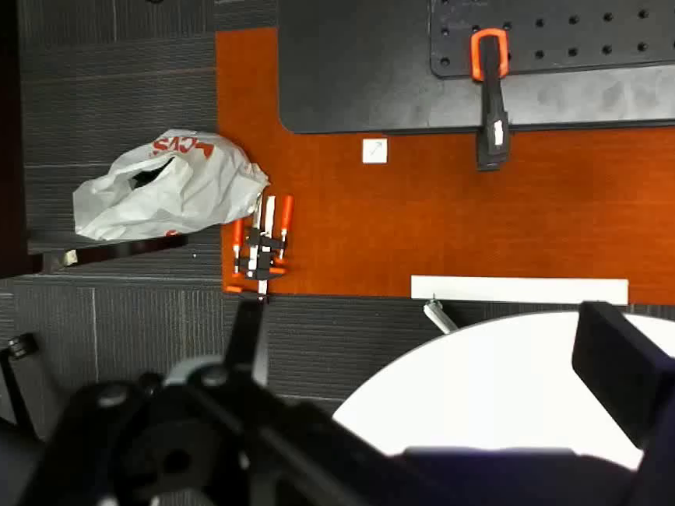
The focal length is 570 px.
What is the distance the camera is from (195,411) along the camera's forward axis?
0.108 m

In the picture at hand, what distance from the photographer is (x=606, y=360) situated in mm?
144

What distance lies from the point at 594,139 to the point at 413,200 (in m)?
0.362

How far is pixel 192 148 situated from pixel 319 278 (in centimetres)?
39.3

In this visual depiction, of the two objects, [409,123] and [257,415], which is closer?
[257,415]

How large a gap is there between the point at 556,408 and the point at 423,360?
123mm

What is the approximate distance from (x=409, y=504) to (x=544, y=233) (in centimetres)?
116.9

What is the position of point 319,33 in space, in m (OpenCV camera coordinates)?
(-0.017, -0.202, 0.527)

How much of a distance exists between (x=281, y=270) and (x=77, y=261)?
448mm

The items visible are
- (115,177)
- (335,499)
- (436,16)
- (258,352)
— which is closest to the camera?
(335,499)

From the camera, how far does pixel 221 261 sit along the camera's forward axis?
4.605ft

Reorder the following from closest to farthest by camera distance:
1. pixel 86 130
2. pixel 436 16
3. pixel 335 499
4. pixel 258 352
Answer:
pixel 335 499 < pixel 258 352 < pixel 436 16 < pixel 86 130

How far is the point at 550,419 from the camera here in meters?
0.524

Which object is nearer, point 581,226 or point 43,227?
point 581,226

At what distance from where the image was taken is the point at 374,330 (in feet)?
4.297

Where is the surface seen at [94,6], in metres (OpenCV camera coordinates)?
(-0.603, -0.612, 1.396)

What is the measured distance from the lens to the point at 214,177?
117.2 cm

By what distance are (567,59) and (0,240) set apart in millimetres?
730

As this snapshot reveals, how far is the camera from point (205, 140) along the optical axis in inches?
46.83

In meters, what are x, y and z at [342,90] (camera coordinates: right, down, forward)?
(0.005, -0.149, 0.527)

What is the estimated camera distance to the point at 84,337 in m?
1.506

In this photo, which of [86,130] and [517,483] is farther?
[86,130]

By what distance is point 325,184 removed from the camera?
125.3cm
